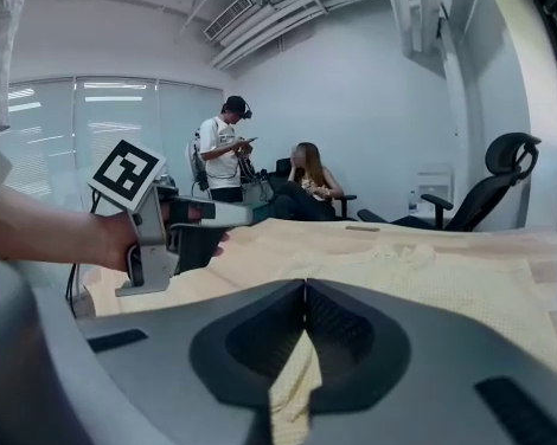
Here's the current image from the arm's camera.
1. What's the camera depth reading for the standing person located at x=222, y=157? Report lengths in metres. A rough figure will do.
Approximately 1.4 m
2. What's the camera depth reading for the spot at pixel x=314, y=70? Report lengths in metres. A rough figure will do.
Approximately 1.7 m
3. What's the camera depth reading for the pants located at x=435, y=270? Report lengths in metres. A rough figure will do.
Approximately 0.3 m
